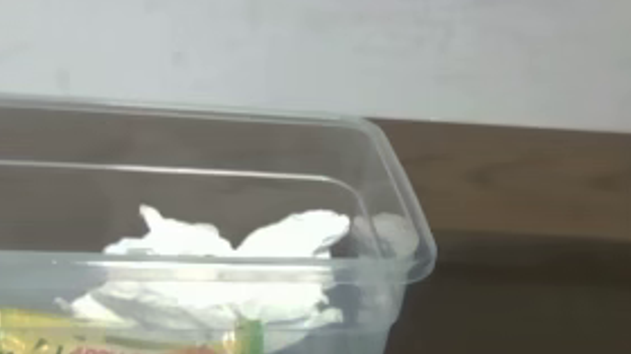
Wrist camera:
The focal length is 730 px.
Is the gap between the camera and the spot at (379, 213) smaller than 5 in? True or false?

false

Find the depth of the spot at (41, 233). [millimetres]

~368 mm

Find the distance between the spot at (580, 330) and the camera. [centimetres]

~40.0 cm

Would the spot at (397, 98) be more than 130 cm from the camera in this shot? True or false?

false

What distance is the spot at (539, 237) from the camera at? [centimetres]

~46.3 cm

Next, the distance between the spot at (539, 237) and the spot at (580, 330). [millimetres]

~79 mm

